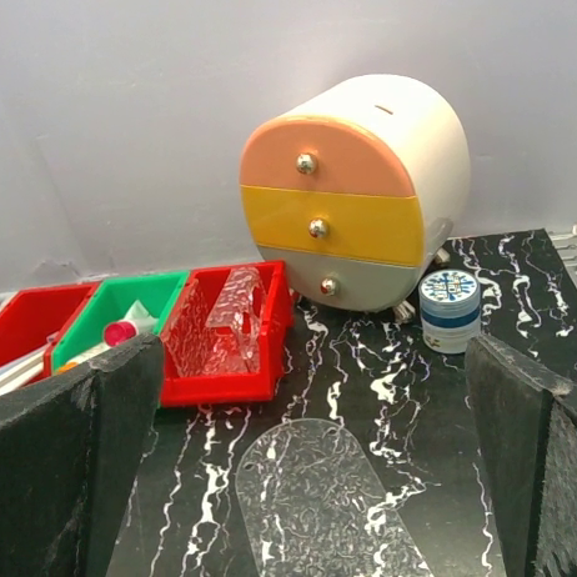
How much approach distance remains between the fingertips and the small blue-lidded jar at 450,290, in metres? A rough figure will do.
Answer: 0.28 m
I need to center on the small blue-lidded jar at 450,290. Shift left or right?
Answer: right
